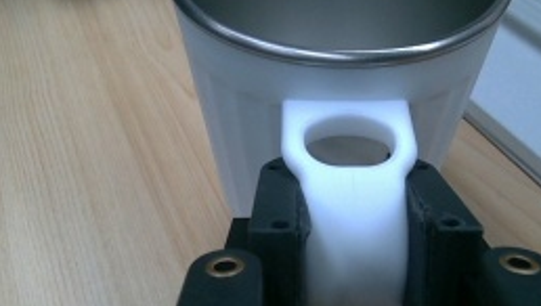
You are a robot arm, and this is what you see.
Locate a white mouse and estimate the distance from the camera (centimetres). I can't answer that: there isn't a white mouse in the photo.
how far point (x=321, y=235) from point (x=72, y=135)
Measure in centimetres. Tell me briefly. Close to 20.6 cm.
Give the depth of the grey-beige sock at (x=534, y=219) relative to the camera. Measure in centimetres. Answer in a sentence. I don't see a grey-beige sock.
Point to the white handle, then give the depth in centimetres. (x=351, y=221), 7.4 cm
